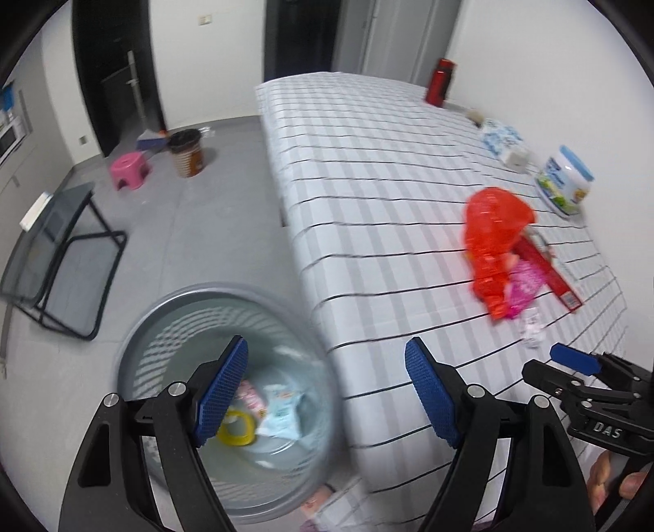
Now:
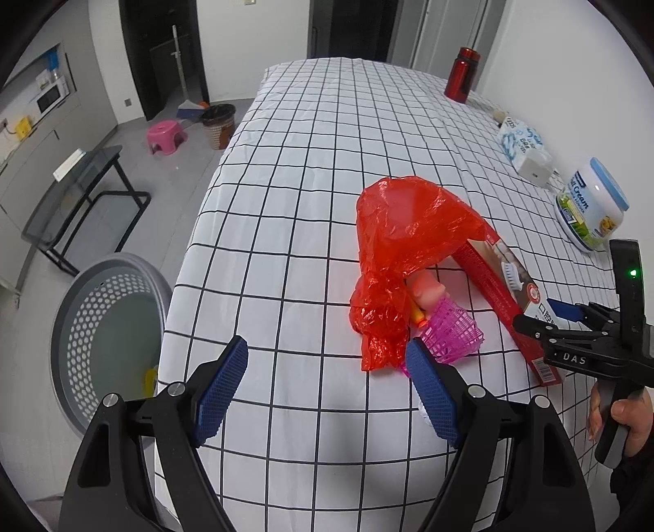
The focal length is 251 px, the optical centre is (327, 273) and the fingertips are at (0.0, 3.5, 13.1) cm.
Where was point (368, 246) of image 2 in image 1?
[483, 236]
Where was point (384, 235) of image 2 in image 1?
[496, 227]
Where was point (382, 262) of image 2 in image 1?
[495, 245]
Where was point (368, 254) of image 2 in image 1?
[483, 241]
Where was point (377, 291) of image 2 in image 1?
[494, 264]
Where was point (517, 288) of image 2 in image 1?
[543, 250]
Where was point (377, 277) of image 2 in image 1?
[491, 255]
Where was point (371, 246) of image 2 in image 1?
[486, 235]
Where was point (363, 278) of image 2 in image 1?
[477, 258]
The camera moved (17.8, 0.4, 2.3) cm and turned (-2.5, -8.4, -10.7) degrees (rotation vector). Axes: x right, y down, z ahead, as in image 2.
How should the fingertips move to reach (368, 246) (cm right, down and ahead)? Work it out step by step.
In image 1: (483, 236)
Lens distortion: too large to triangulate
Depth ~ 17.9 cm
Right of the camera = (x - centre x) * depth / focal length = (368 - 327) * 17.9 / 251 = 2.9 cm
Down from the camera = (y - centre y) * depth / focal length = (246 - 273) * 17.9 / 251 = -1.9 cm
From the fingertips = (right, down, depth) - fingertips = (2.9, -1.9, 17.9) - (0.0, 3.5, 13.1) = (2.9, -5.4, 4.8) cm
Would the fingertips close on that exact spot? no
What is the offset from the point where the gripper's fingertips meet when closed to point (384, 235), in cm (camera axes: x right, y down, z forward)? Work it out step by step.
In image 1: (496, 227)
Lens distortion: too large to triangulate
Depth ~ 16.6 cm
Right of the camera = (x - centre x) * depth / focal length = (384 - 327) * 16.6 / 251 = 3.8 cm
Down from the camera = (y - centre y) * depth / focal length = (235 - 273) * 16.6 / 251 = -2.5 cm
From the fingertips = (right, down, depth) - fingertips = (3.8, -2.5, 16.6) - (0.0, 3.5, 13.1) = (3.8, -6.0, 3.5) cm
Would the fingertips close on that exact spot? no
